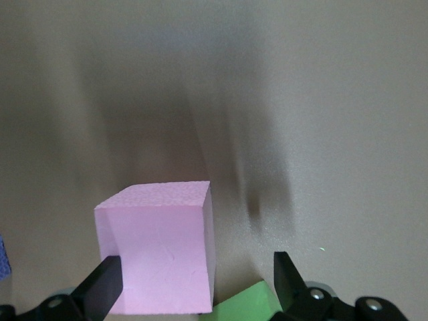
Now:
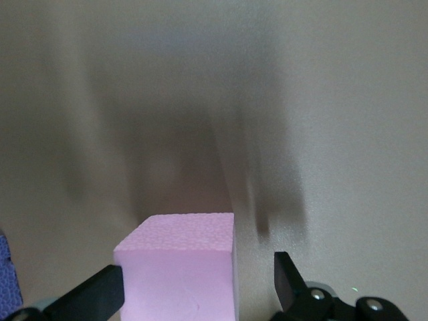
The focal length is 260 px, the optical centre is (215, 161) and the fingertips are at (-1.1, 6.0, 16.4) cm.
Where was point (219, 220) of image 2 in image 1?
[195, 186]
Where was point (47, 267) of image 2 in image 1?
[34, 236]
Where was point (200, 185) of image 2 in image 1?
[179, 160]
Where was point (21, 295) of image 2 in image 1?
[9, 263]
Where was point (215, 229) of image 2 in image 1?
[190, 192]
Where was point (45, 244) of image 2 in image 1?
[32, 215]
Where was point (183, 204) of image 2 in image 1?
[163, 176]
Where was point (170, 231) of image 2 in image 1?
[148, 194]
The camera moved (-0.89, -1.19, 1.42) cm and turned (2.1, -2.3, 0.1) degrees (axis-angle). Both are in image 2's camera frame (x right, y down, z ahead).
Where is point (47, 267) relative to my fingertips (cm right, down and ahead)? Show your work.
In image 1: (34, 236)
Lens distortion: small
Corrected for the turn = (34, 236) rotated by (-2.1, 2.3, -0.1) degrees = (47, 245)
Shift in y = 245 - 267 = -22 px
Pixels from centre = 245 - 161 = 84 px
Depth = (focal length * move down - pixels from centre * move ahead) / shift = (260 * (-1.19) - 84 * 1.42) / (-22) = (-309.4 - 119.28) / (-22) = -428.68 / (-22) = 19.5 cm
Right of the camera ≈ -12.8 cm
Down from the camera ≈ 8.0 cm
Offset = (right, down, depth) - fingertips = (-12.8, 8.0, 19.5) - (-1.1, 6.0, 16.4) = (-11.7, 2.0, 3.1) cm
Between the fingers? no
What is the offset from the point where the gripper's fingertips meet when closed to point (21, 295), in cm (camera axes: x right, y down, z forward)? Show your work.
In image 1: (9, 263)
Lens distortion: small
Corrected for the turn = (9, 263) rotated by (-2.1, 2.3, -0.1) degrees = (23, 271)
Shift in y = 271 - 295 = -24 px
Pixels from centre = 271 - 161 = 110 px
Depth = (focal length * move down - pixels from centre * move ahead) / shift = (260 * (-1.19) - 110 * 1.42) / (-24) = (-309.4 - 156.2) / (-24) = -465.6 / (-24) = 19.4 cm
Right of the camera ≈ -14.6 cm
Down from the camera ≈ 10.1 cm
Offset = (right, down, depth) - fingertips = (-14.6, 10.1, 19.4) - (-1.1, 6.0, 16.4) = (-13.5, 4.1, 3.0) cm
Between the fingers? no
